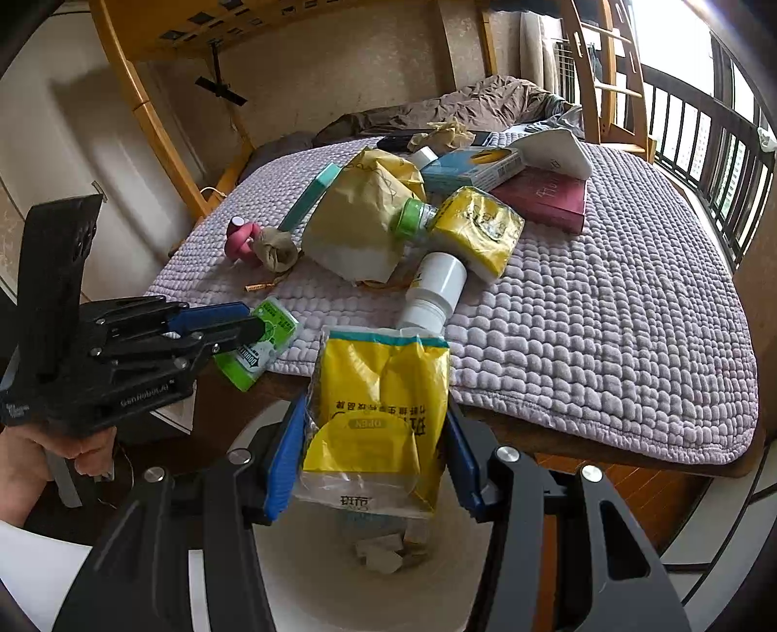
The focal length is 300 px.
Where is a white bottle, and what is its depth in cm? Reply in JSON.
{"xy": [432, 295], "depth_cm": 17.0}
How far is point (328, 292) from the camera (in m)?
0.229
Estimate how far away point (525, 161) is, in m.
0.248
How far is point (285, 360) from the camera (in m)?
0.202
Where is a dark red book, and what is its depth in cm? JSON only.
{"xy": [540, 196], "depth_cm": 21.6}
